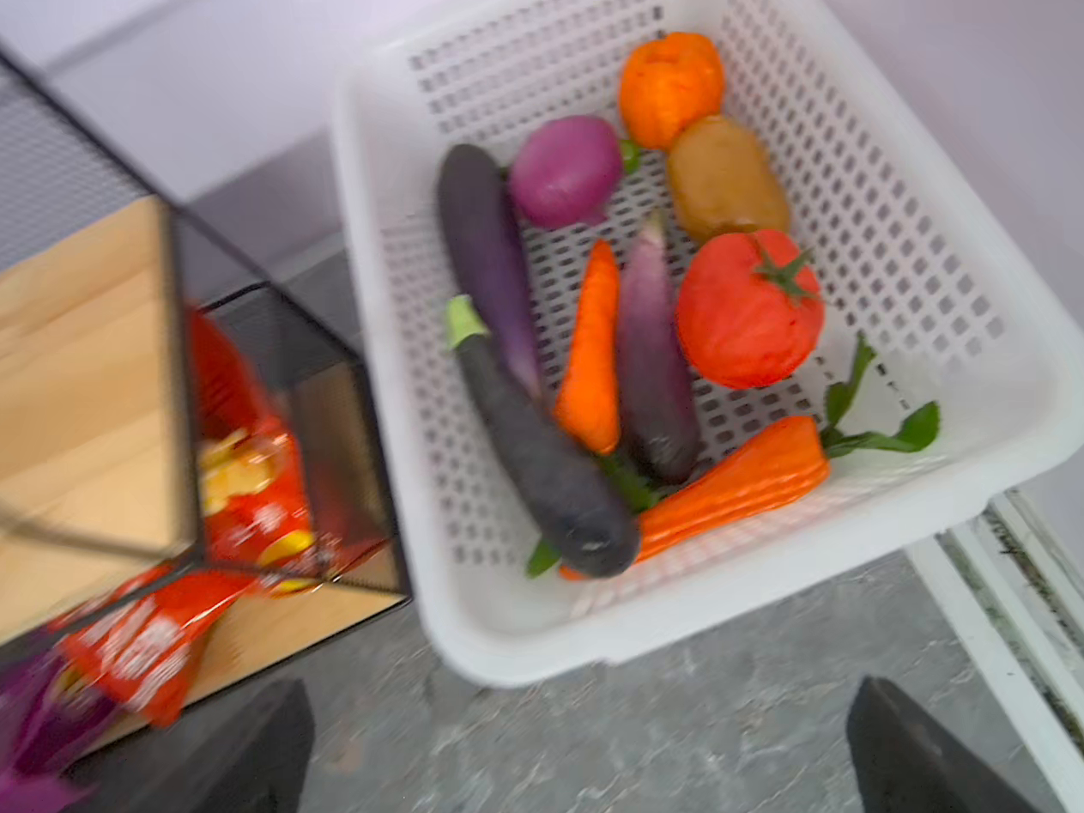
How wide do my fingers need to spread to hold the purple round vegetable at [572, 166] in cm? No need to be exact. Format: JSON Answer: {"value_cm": 7}
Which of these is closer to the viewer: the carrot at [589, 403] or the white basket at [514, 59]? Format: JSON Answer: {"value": "carrot"}
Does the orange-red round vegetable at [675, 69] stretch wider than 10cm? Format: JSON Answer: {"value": false}
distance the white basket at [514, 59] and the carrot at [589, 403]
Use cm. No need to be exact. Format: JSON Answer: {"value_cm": 22}
